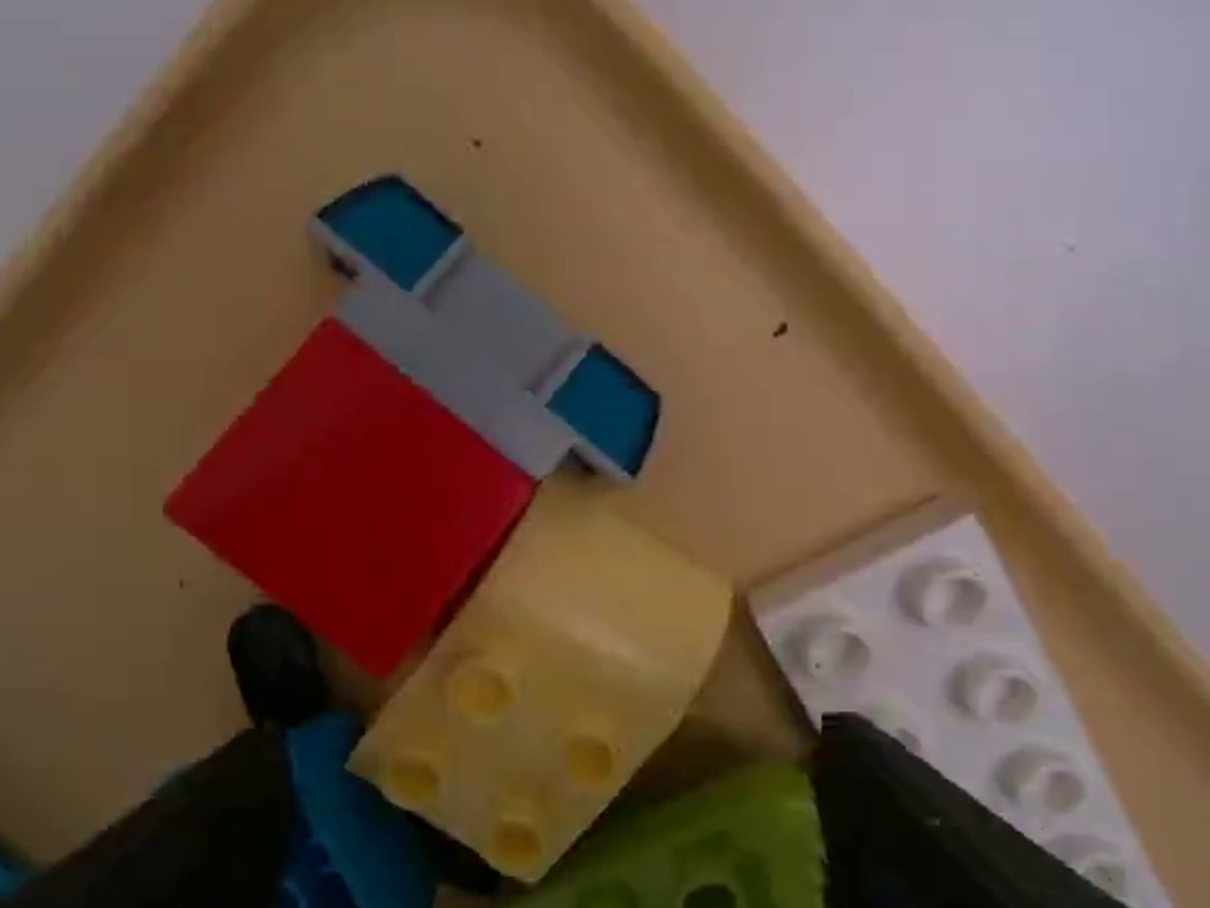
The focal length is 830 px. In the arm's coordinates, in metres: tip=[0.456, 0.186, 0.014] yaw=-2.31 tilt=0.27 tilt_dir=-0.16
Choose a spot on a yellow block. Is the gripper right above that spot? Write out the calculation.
Yellow block: pixel (564, 657)
Going straight down, the gripper lands at: (569, 713)
Gap right in the picture ≈ 0.000 m
Gap up in the picture ≈ 0.008 m
Picture right, in the arm's axes = (cos(yaw), sin(yaw)) = (cos(-2.31), sin(-2.31)) = (-0.674, -0.739)
Picture up, in the arm's axes = (-sin(yaw), cos(yaw)) = (0.739, -0.674)
Move = gap right · picture right + gap up · picture up = 0.000 · (-0.674, -0.739) + 0.008 · (0.739, -0.674) = (0.006, -0.005) m
New position = tip + move = (0.456, 0.186) + (0.006, -0.005) = (0.462, 0.181) m
Length of the move = √(0.006² + (-0.005)²) = 0.008 m
Lined up (within 0.02 m)? 0.008 < 0.02, so yes
